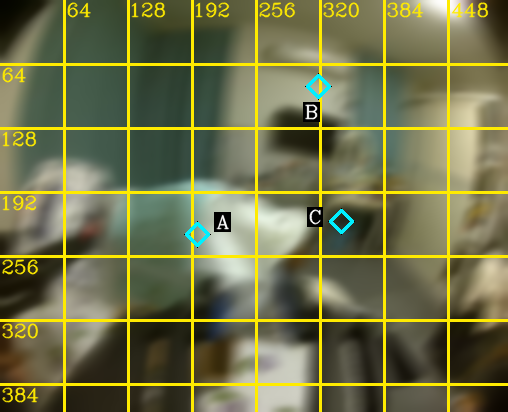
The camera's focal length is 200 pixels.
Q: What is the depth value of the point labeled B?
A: approximately 1.72 metres
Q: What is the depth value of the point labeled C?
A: approximately 2.07 metres
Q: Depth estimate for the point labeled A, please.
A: approximately 0.10 metres
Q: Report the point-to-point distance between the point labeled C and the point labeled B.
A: approximately 1.55 metres
